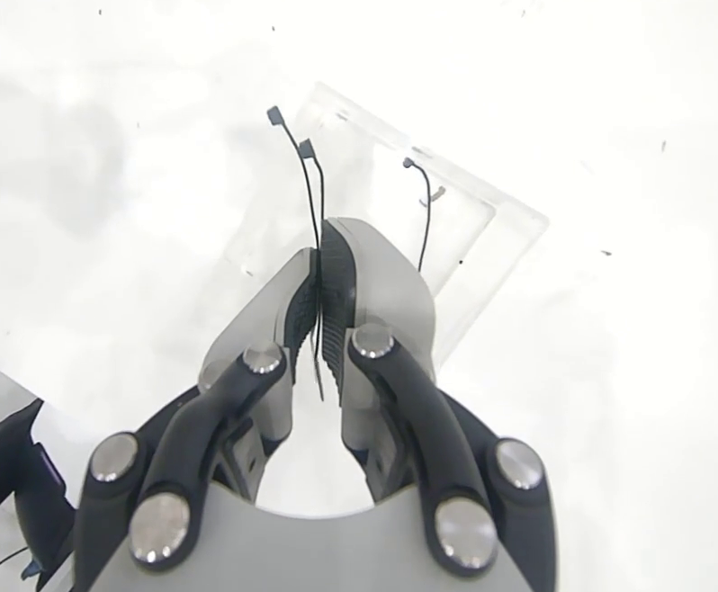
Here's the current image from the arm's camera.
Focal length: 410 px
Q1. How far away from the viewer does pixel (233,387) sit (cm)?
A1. 8.0 cm

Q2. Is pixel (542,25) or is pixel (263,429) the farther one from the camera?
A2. pixel (542,25)

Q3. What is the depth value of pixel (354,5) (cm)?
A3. 15.1 cm

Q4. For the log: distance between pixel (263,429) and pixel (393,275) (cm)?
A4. 4.7 cm

